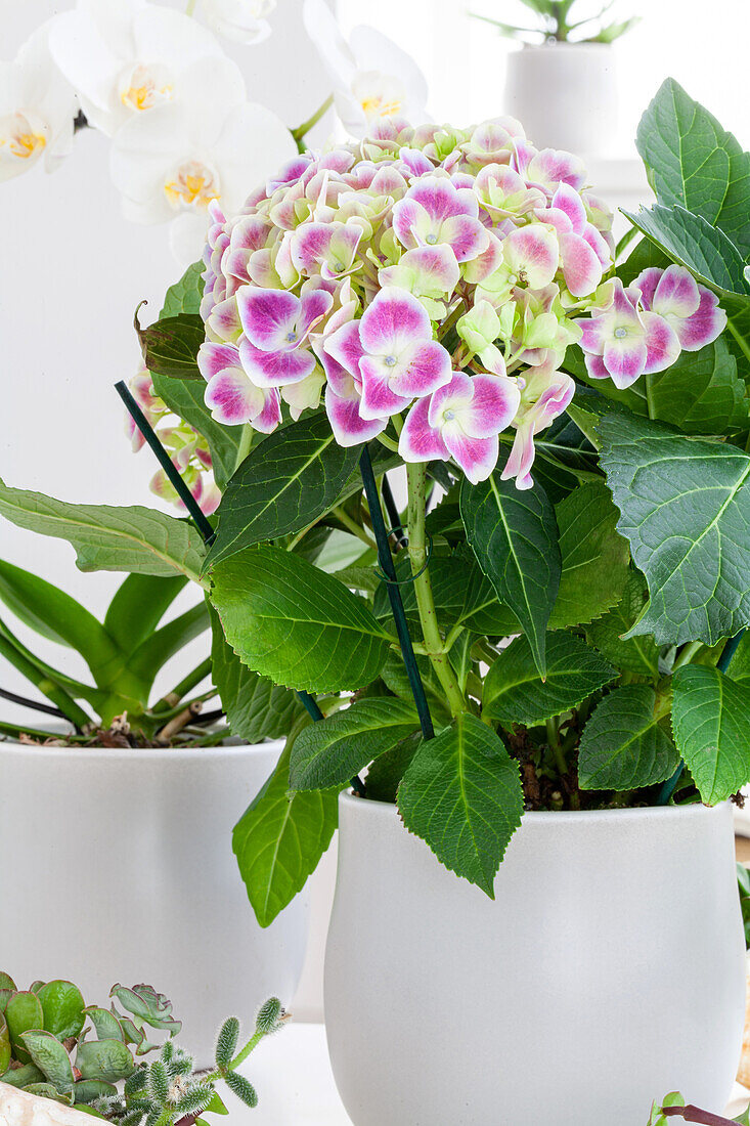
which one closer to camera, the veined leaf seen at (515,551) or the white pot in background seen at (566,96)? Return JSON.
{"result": "veined leaf"}

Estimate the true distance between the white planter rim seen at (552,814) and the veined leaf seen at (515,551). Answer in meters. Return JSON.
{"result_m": 0.11}

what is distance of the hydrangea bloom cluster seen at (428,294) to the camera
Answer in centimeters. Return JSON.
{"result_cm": 57}

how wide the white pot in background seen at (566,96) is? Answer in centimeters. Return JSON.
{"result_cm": 12}

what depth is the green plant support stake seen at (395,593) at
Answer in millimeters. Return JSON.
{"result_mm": 636}

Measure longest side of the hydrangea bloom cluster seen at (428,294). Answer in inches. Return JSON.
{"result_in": 7}

